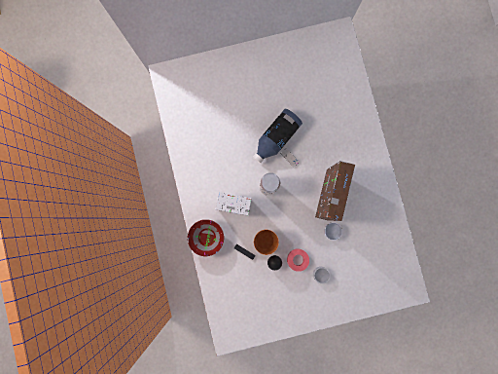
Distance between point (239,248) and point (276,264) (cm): 11.8
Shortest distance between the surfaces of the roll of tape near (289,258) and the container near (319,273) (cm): 2.4
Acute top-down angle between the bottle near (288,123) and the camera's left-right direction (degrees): 50
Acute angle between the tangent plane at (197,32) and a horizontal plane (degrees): 90
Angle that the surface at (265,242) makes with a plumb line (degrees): 89
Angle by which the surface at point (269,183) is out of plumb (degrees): 90
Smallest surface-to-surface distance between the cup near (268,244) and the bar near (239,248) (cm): 2.4
